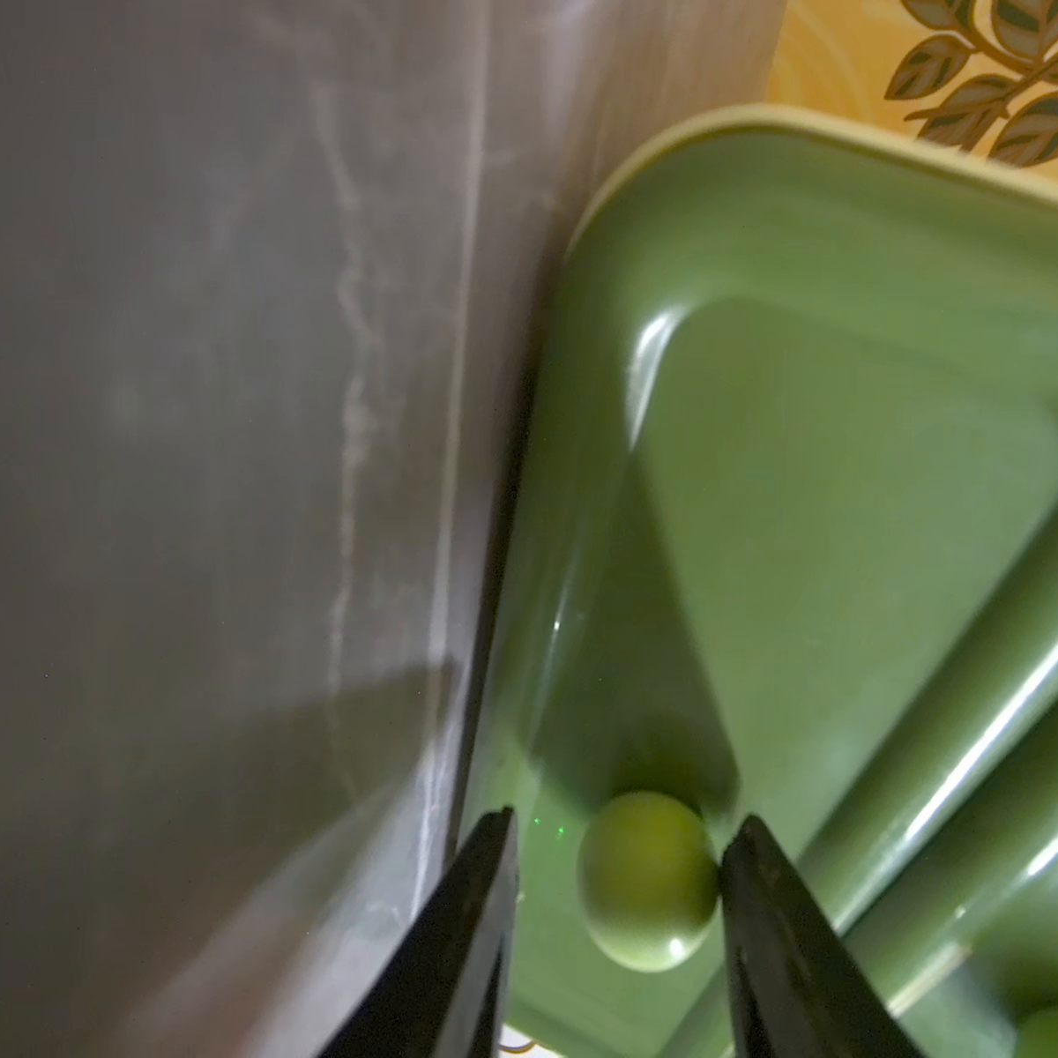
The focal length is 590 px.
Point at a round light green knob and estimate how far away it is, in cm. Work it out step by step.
Location: (648, 868)
Edge pixels: (578, 882), (717, 882)
Span in pixels = 717 - 578 = 139 px
True span ~ 2.1 cm
Depth = focal length * true span / span in pixels = 590 * 2.1 / 139 = 8.9 cm
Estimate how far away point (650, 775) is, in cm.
9.3
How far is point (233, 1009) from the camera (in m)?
0.06
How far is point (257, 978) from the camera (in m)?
0.07
